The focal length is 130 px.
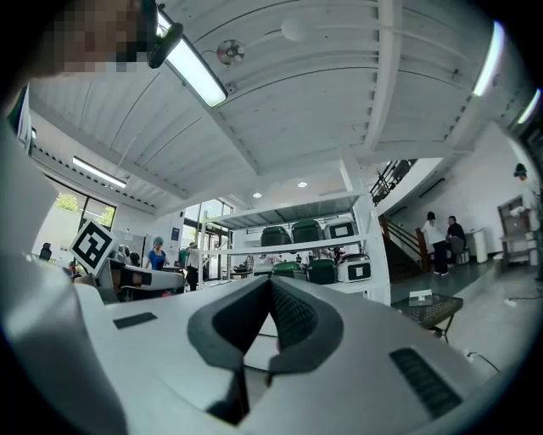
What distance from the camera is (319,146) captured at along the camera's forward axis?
1.822 m

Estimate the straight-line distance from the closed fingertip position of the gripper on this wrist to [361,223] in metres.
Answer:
1.692

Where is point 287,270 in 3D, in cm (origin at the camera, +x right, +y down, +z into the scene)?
(15.3, 55.3, 120.3)

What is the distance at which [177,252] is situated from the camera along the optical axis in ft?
13.202

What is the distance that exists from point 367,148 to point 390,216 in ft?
14.133

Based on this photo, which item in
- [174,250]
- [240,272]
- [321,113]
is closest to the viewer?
[321,113]

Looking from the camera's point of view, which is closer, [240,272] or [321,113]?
[321,113]

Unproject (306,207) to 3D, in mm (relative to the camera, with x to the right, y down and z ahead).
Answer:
(398, -81, 1425)

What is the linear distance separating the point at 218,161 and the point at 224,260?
18.166ft

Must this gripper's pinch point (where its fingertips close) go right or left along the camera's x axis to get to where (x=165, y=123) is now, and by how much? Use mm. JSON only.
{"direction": "left", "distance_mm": 1374}

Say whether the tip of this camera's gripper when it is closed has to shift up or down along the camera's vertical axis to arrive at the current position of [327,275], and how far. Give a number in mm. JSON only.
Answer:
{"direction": "down", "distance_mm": 551}

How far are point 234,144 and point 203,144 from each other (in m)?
0.545

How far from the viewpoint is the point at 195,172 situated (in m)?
2.188

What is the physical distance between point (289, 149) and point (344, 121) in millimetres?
888

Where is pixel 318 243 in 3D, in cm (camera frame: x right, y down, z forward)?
(41.3, 25.3, 107.7)

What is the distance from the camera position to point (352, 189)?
5.075 feet

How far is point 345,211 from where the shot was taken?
1.595 m

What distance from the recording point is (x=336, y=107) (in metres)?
1.186

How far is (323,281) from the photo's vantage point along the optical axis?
1.129 metres

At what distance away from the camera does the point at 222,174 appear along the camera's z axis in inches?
93.05

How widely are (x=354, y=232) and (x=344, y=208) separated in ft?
1.526

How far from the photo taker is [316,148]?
1.852 metres

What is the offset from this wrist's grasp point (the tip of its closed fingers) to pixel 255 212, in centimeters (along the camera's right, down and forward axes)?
(-17.1, -7.5, 130.7)

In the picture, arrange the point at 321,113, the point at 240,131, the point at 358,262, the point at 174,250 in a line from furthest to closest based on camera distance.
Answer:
the point at 174,250 → the point at 240,131 → the point at 321,113 → the point at 358,262

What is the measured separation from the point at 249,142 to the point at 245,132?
0.170 meters

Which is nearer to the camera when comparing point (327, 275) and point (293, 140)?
point (327, 275)

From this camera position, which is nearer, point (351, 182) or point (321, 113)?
point (321, 113)
